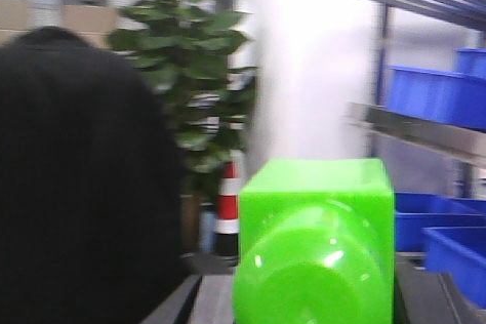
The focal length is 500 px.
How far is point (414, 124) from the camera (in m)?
1.812
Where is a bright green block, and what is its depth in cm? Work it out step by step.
Pixel: (318, 287)
Opposite edges: (234, 295), (393, 295)
Apparent size = 393 - 234 = 159 px
Real size: about 2.7 cm
Depth = focal length * real size / apparent size = 500 * 2.7 / 159 = 8.5 cm
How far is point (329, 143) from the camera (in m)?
2.344
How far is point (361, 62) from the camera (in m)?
2.305
